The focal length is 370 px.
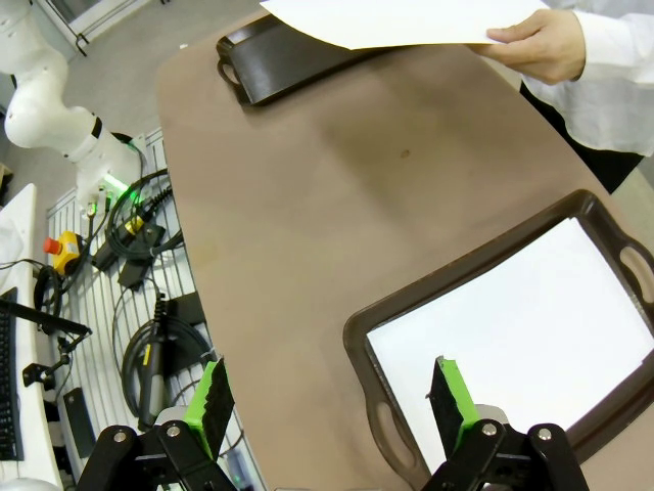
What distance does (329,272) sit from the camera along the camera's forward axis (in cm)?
47.5

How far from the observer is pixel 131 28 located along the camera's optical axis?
111.68 inches

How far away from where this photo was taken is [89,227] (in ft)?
2.441

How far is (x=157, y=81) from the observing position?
0.750 metres

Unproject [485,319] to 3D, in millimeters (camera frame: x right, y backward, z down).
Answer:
(184, -401, 77)

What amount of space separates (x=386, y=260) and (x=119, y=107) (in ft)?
8.621

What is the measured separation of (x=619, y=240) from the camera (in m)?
0.379

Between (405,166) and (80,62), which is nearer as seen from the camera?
(405,166)

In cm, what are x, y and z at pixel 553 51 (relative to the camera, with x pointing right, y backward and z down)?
(21.7, -27.0, -19.5)

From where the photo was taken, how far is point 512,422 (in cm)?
34.8

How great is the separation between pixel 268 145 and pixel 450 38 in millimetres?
365

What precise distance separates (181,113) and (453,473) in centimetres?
76.5

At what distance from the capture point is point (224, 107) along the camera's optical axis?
2.125ft

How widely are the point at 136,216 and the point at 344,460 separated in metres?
0.672

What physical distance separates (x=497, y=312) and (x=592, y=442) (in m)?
0.204

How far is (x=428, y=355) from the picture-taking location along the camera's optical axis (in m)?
0.403

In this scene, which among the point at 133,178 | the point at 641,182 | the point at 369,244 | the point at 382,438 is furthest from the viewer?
the point at 641,182

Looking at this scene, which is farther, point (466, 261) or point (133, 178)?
point (133, 178)

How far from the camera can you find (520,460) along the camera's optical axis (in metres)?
0.077

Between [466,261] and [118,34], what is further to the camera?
[118,34]

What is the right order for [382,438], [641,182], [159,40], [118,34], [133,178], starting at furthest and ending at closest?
[118,34], [159,40], [641,182], [133,178], [382,438]

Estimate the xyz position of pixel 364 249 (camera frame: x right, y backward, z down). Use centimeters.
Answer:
(4.6, -47.7, -0.6)

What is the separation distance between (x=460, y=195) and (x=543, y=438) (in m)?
0.433
